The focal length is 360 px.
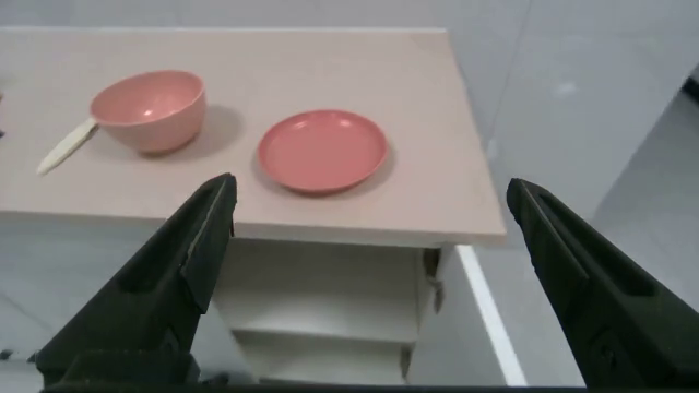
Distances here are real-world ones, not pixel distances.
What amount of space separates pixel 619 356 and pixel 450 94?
0.580 metres

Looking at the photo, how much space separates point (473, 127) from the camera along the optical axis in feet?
1.742

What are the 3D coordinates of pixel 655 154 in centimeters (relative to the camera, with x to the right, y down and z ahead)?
(136.6, -18.6, 157.0)

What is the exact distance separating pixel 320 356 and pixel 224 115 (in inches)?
25.33

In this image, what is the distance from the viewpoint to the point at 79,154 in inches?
19.41

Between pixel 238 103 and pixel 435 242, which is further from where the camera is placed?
pixel 238 103

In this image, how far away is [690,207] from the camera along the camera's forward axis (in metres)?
1.371

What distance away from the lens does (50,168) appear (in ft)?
1.539

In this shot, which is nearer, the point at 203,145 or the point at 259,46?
the point at 203,145

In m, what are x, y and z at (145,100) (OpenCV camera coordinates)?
(-0.296, -0.140, 0.521)

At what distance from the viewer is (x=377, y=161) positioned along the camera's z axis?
450mm

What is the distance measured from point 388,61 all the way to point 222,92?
0.318 meters

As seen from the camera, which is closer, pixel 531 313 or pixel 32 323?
pixel 32 323

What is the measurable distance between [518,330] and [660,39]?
2.652ft

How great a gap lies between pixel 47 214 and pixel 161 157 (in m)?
0.140

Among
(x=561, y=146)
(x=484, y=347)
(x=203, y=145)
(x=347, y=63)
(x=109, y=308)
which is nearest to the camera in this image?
(x=109, y=308)

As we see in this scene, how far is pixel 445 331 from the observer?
1.556 ft

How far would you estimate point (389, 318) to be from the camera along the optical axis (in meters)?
0.688

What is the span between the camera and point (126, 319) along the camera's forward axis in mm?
69

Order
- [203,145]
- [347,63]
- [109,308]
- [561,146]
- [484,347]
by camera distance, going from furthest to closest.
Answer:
[561,146] → [347,63] → [203,145] → [484,347] → [109,308]

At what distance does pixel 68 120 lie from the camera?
0.559m

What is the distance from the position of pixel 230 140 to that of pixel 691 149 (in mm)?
2015

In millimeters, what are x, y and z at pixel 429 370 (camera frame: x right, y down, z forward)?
(134, 286, 584)
